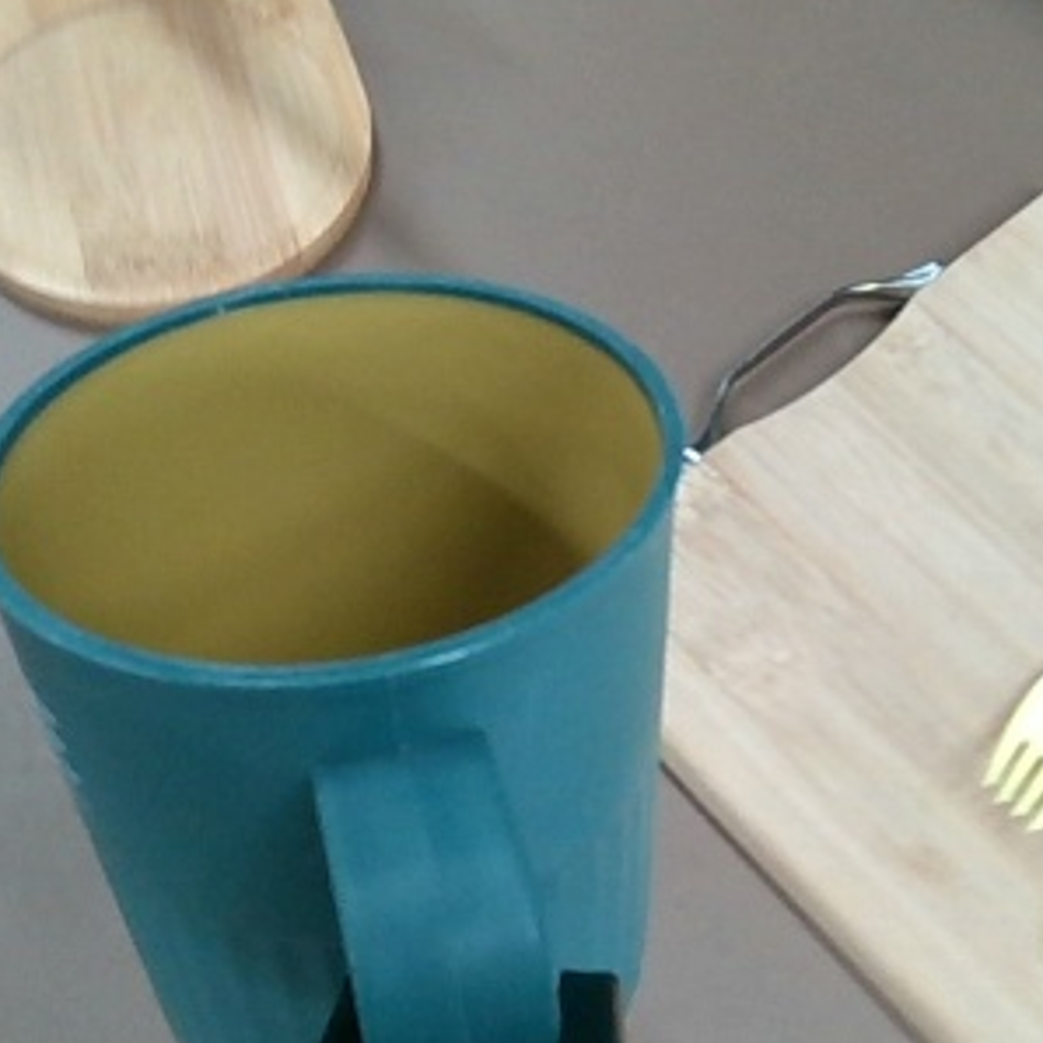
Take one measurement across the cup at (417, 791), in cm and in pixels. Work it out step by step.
Real size ≈ 7.0 cm
Opposite edges: (65, 763), (651, 810)
Apparent size = √((651 - 65)² + (810 - 763)²) = 588 px
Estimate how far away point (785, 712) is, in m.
0.350
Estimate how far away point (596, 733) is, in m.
0.153
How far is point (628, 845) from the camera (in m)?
0.172
